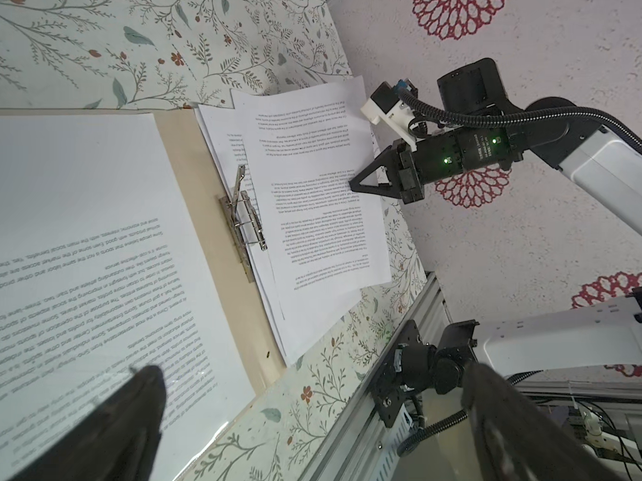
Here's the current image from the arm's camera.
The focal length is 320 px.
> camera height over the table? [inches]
around 12.0 inches
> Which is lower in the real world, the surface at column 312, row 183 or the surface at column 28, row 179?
the surface at column 28, row 179
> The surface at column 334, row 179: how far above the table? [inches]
around 1.9 inches
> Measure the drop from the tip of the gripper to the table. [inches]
around 9.3 inches
